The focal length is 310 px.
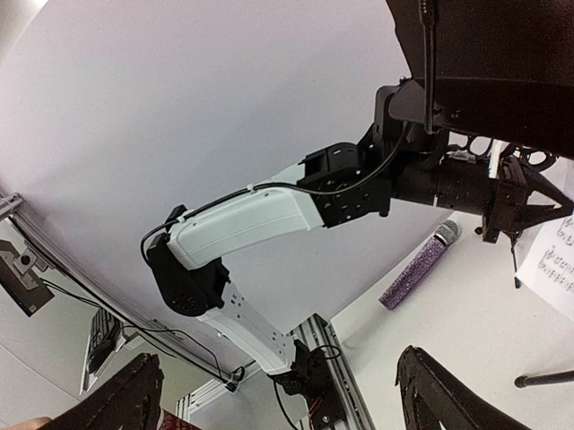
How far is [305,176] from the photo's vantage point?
307 mm

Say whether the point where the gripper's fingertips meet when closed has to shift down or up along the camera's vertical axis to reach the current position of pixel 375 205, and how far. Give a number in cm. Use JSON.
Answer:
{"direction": "up", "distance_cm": 6.2}

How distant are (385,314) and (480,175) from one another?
0.45 meters

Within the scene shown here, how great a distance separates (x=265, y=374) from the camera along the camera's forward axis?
2.376 feet

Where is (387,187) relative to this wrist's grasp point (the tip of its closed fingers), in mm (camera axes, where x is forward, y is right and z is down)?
(184, 101, -78)

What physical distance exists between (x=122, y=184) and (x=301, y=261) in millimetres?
408

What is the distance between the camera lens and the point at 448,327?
1.593 ft

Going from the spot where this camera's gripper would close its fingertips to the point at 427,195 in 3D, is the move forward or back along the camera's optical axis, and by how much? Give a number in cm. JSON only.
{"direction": "forward", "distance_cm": 18.7}

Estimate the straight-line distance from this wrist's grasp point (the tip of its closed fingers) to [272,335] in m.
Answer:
0.41

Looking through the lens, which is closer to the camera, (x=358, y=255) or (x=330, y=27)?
(x=330, y=27)

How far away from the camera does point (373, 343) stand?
23.11 inches

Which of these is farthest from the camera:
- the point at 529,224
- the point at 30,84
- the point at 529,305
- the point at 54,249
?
the point at 54,249

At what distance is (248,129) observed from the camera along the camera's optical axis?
55.2 cm

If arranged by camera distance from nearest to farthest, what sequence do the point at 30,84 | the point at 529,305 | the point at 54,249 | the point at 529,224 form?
the point at 529,224, the point at 529,305, the point at 30,84, the point at 54,249

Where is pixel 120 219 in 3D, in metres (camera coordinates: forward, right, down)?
(0.574, -0.328, 0.007)

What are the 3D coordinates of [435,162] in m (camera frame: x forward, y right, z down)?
(0.265, 0.147, -0.051)

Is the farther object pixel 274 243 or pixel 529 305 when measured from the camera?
pixel 274 243

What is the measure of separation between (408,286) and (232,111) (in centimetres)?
50.0

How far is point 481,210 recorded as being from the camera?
0.26 metres

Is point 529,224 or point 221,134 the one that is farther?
point 221,134

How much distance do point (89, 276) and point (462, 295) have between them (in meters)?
0.79

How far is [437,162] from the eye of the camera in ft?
0.87

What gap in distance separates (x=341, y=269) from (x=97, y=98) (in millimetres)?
628

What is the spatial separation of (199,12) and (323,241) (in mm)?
520

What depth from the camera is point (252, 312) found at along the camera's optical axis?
46.1cm

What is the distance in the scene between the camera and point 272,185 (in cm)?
31.8

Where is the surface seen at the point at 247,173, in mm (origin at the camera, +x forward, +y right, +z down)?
(583, -63, -81)
